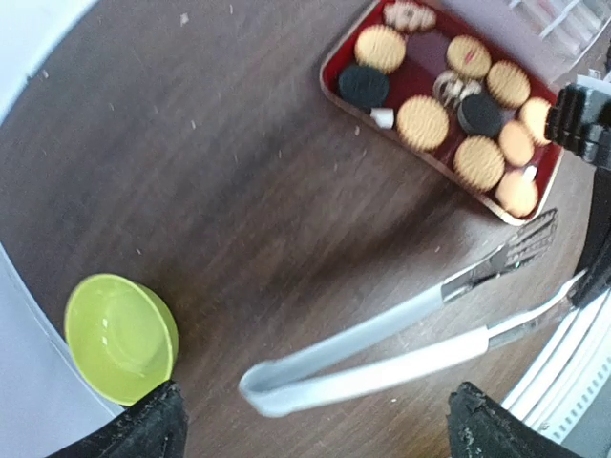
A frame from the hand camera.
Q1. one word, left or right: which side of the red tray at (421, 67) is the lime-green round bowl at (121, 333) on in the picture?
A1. left

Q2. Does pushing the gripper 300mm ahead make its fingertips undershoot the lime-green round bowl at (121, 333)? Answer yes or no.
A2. no

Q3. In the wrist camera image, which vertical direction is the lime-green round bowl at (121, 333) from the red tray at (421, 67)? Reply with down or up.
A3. down

